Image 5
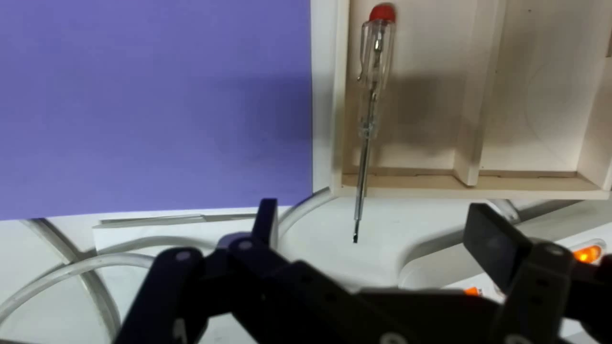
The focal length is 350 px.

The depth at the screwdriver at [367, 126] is 21.3 cm.
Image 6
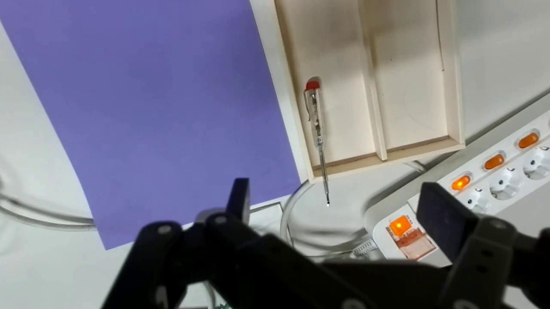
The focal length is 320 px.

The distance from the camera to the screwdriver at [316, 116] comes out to 35.6 cm.
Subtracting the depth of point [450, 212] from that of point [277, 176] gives 25.8 cm.
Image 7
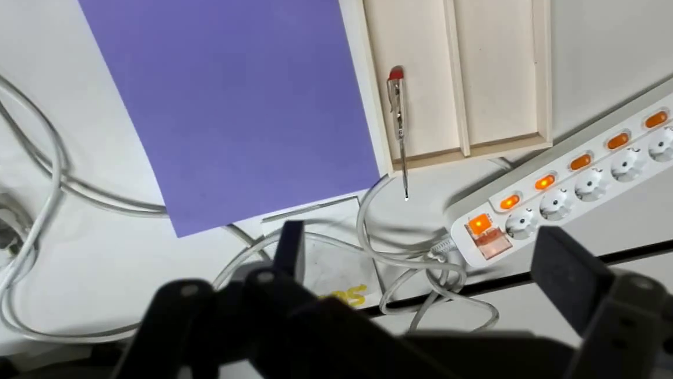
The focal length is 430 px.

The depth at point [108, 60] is 45.9 cm.
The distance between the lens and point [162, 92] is 47.1 cm.
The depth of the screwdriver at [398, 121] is 46.9 cm.
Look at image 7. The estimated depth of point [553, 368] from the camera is 8.6 cm.
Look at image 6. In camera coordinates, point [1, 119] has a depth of 35.7 cm.
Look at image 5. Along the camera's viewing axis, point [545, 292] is 8.8 cm out.
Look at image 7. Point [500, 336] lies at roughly 9.7 cm from the camera.
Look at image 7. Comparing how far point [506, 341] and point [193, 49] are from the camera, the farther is point [193, 49].
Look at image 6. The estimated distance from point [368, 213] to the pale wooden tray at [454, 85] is 17.4 cm.
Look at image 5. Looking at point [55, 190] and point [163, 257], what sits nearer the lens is point [163, 257].
